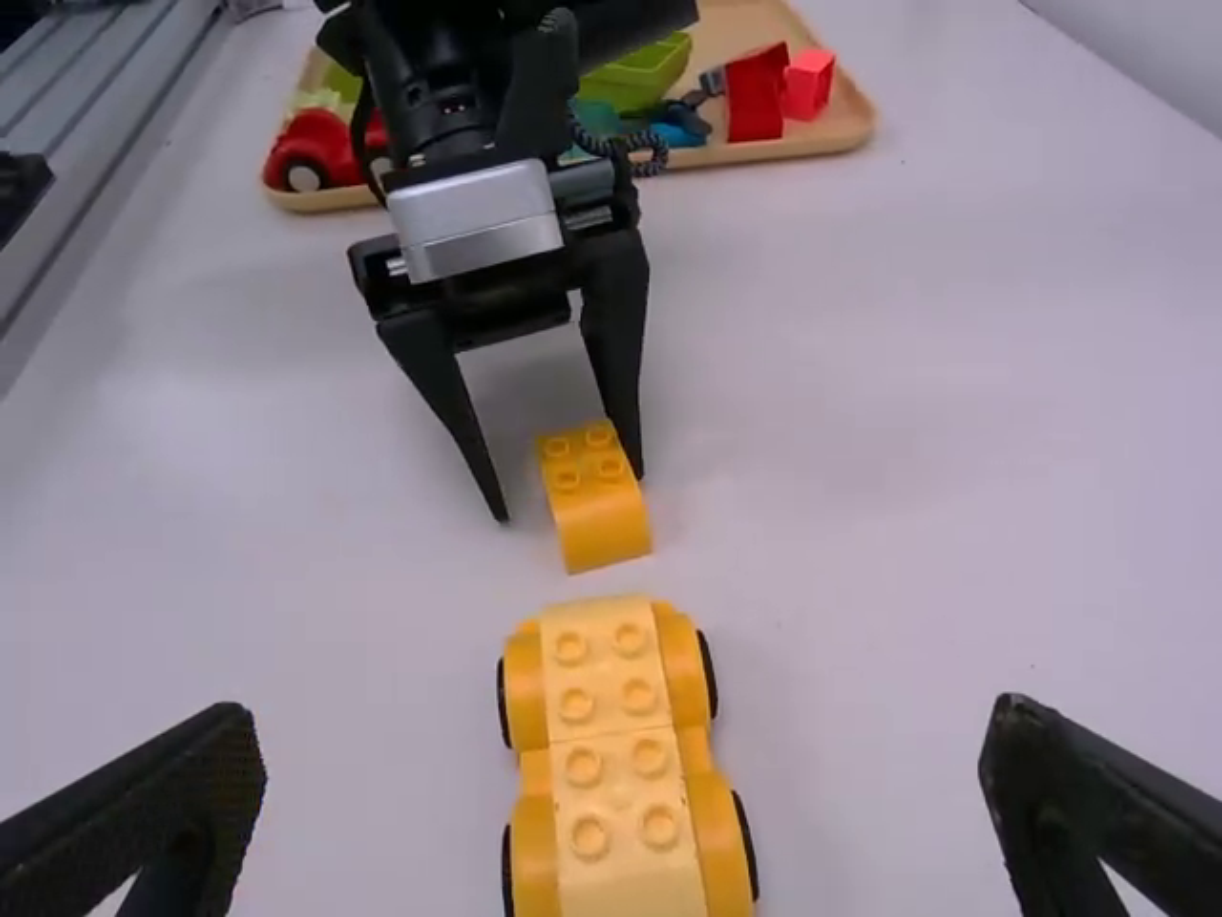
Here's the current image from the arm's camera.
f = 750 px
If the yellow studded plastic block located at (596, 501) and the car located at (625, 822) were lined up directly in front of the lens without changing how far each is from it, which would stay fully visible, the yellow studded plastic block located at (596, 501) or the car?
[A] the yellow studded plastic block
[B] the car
B
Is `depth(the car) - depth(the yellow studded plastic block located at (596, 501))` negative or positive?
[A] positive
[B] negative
B
